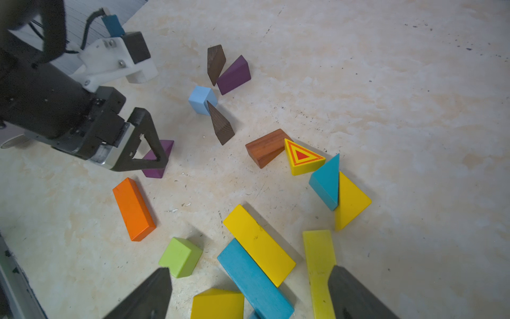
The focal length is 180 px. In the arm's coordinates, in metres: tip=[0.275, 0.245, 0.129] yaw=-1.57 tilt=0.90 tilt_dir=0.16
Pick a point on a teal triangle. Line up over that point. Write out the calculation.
Teal triangle: pixel (327, 182)
Going straight down, the gripper lands at: (272, 264)
Gap right in the image ~ 0.063 m
Gap up in the image ~ 0.075 m
Image right, in the arm's axes = (cos(yaw), sin(yaw)) = (cos(-1.57), sin(-1.57)) = (0.001, -1.000)
Image up, in the arm's axes = (-sin(yaw), cos(yaw)) = (1.000, 0.001)
Move = gap right * image right + gap up * image up = 0.063 * (0.001, -1.000) + 0.075 * (1.000, 0.001) = (0.075, -0.063) m
New position = tip + move = (0.275, 0.245) + (0.075, -0.063) = (0.350, 0.182) m
Length of the move = sqrt(0.075**2 + (-0.063)**2) = 0.098 m
Lined up already (within 0.02 m)? 0.098 >= 0.02, so no
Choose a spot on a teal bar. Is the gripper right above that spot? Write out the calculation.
Teal bar: pixel (254, 278)
Going straight down, the gripper lands at: (272, 264)
Gap right in the image ~ -0.020 m
Gap up in the image ~ -0.013 m
Image right, in the arm's axes = (cos(yaw), sin(yaw)) = (cos(-1.57), sin(-1.57)) = (0.001, -1.000)
Image up, in the arm's axes = (-sin(yaw), cos(yaw)) = (1.000, 0.001)
Move = gap right * image right + gap up * image up = -0.020 * (0.001, -1.000) + (-0.013) * (1.000, 0.001) = (-0.013, 0.020) m
New position = tip + move = (0.275, 0.245) + (-0.013, 0.020) = (0.262, 0.265) m
Length of the move = sqrt((-0.013)**2 + 0.020**2) = 0.024 m
Lined up (within 0.02 m)? 0.024 >= 0.02, so no
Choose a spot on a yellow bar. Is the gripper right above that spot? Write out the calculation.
Yellow bar: pixel (258, 244)
Going straight down, the gripper lands at: (272, 264)
Gap right in the image ~ -0.015 m
Gap up in the image ~ 0.018 m
Image right, in the arm's axes = (cos(yaw), sin(yaw)) = (cos(-1.57), sin(-1.57)) = (0.001, -1.000)
Image up, in the arm's axes = (-sin(yaw), cos(yaw)) = (1.000, 0.001)
Move = gap right * image right + gap up * image up = -0.015 * (0.001, -1.000) + 0.018 * (1.000, 0.001) = (0.018, 0.015) m
New position = tip + move = (0.275, 0.245) + (0.018, 0.015) = (0.293, 0.260) m
Length of the move = sqrt(0.018**2 + 0.015**2) = 0.023 m
Lined up (within 0.02 m)? 0.023 >= 0.02, so no
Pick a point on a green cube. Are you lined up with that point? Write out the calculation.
Green cube: pixel (181, 256)
Going straight down, the gripper lands at: (272, 264)
Gap right in the image ~ -0.097 m
Gap up in the image ~ 0.006 m
Image right, in the arm's axes = (cos(yaw), sin(yaw)) = (cos(-1.57), sin(-1.57)) = (0.001, -1.000)
Image up, in the arm's axes = (-sin(yaw), cos(yaw)) = (1.000, 0.001)
Move = gap right * image right + gap up * image up = -0.097 * (0.001, -1.000) + 0.006 * (1.000, 0.001) = (0.006, 0.097) m
New position = tip + move = (0.275, 0.245) + (0.006, 0.097) = (0.281, 0.342) m
Length of the move = sqrt(0.006**2 + 0.097**2) = 0.097 m
Lined up (within 0.02 m)? 0.097 >= 0.02, so no
